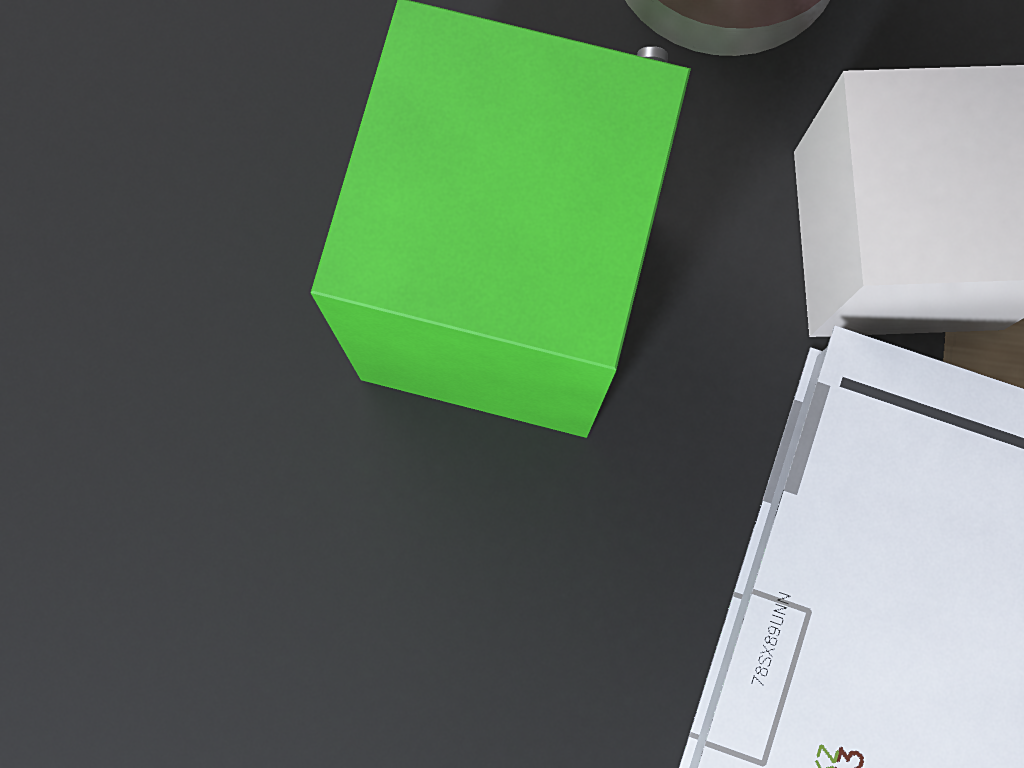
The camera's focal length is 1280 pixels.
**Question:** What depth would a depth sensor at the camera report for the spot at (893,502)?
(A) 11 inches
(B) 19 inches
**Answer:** (A)

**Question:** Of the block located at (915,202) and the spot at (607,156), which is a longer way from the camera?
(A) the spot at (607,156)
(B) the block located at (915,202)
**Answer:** (B)

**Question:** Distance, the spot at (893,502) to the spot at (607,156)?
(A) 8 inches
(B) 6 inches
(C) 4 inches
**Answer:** (C)

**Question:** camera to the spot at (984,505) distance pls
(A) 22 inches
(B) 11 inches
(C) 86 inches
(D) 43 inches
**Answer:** (B)

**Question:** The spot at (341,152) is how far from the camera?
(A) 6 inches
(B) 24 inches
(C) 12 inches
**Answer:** (C)

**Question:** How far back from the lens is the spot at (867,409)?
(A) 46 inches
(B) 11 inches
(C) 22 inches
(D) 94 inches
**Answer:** (B)

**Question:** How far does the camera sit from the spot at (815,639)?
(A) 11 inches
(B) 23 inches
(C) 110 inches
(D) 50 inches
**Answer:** (A)

